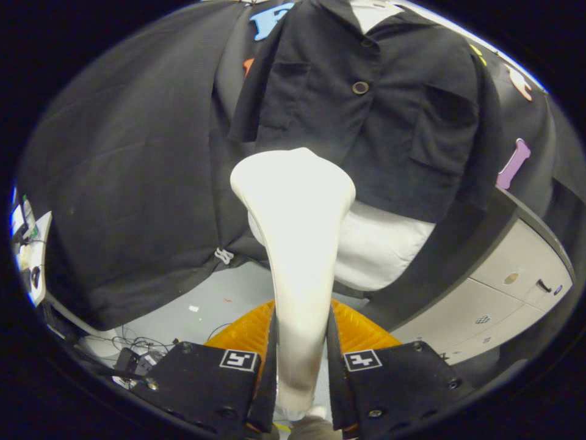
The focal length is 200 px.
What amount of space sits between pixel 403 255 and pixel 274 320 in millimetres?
271

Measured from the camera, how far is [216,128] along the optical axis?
32.02 inches

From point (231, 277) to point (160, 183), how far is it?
802 millimetres

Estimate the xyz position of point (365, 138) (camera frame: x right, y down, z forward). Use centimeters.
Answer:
(10.1, -13.4, 24.4)

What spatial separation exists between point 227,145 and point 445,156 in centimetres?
98.6

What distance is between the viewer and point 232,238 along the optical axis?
1381 millimetres

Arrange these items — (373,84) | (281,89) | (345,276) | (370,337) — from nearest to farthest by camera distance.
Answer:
(370,337) < (373,84) < (281,89) < (345,276)

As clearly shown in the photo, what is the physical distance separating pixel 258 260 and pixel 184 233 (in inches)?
21.90

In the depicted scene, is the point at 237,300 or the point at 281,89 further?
the point at 237,300

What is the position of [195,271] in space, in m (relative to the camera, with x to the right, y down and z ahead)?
(-0.661, 0.392, 1.165)

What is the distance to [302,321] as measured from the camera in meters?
0.108

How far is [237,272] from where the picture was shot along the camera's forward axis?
4.091 ft

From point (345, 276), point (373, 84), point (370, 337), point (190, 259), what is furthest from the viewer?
point (190, 259)

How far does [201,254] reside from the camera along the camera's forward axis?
122.3 cm

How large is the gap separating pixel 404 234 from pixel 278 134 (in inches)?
10.96

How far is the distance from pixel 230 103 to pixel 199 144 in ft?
0.881

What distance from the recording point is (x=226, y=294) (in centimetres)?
105.2

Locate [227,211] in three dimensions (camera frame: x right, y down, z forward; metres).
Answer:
(-0.425, -0.066, 1.225)

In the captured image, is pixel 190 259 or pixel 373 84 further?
pixel 190 259

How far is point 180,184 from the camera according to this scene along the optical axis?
85.7 centimetres

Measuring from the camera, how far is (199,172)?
2.971 feet

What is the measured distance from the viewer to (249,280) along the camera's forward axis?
3.917 feet

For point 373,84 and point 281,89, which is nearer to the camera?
point 373,84
